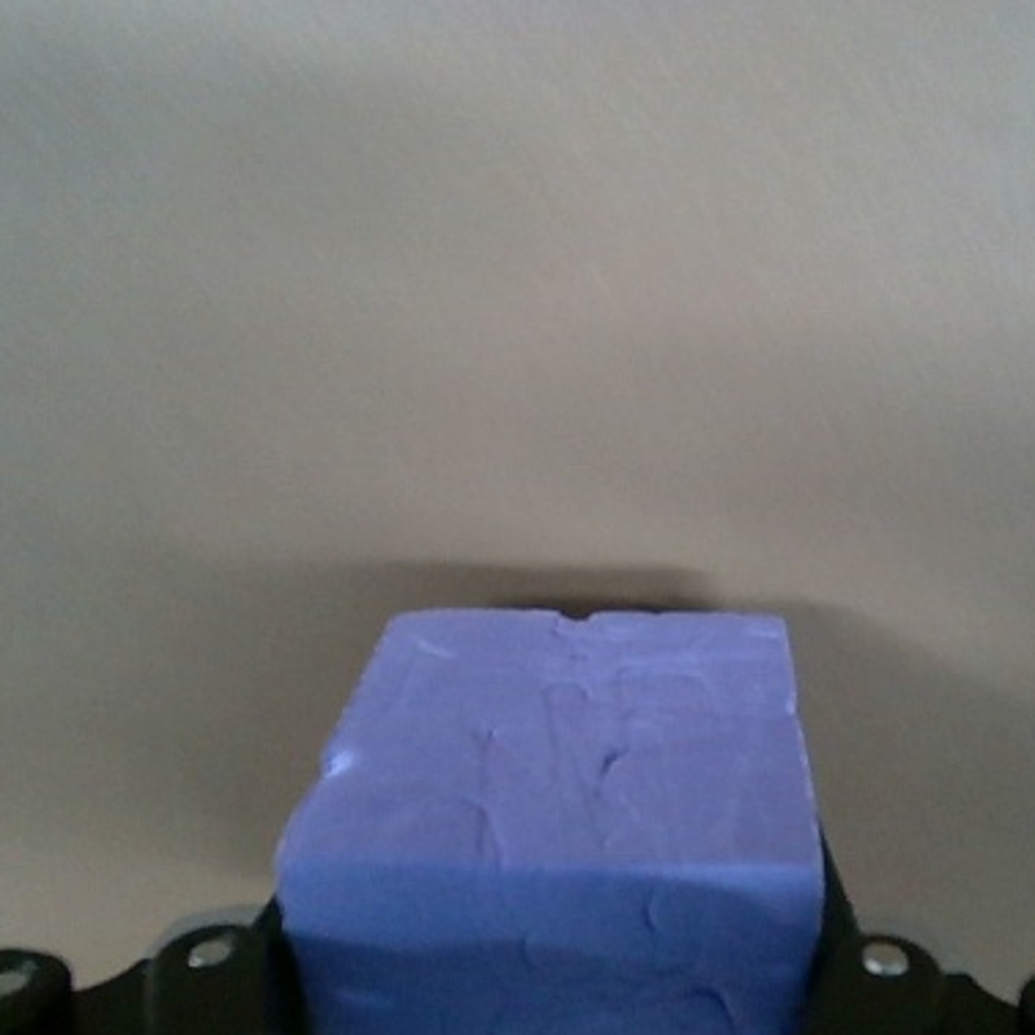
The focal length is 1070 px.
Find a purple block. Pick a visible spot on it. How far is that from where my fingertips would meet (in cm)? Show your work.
Where the fingertips would meet: at (577, 889), depth ~ 16.4 cm
Purple block: at (554, 861), depth ~ 10.8 cm
Ahead = object depth - fingertip depth = 10.8 - 16.4 = -5.6 cm
Right of the fingertips ~ 0.1 cm
Down from the fingertips ~ -2.4 cm
Distance = sqrt(ahead**2 + right**2 + down**2) = sqrt((-5.6)**2 + 0.1**2 + (-2.4)**2) = 6.1 cm
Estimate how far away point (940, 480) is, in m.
0.177
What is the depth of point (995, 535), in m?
0.179
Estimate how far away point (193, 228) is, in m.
0.164
